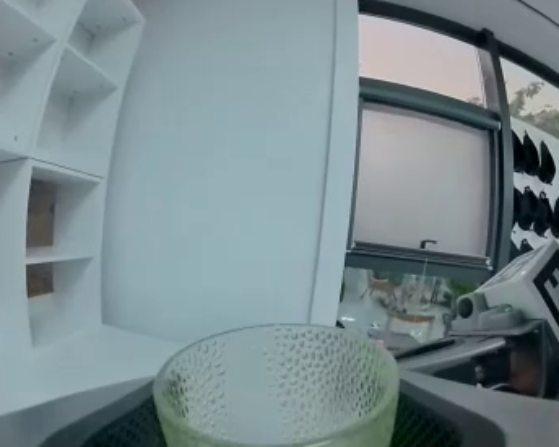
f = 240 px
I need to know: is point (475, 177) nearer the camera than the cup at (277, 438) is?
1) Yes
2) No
2
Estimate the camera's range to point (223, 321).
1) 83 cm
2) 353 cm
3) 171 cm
1
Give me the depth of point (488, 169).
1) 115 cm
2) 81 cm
1
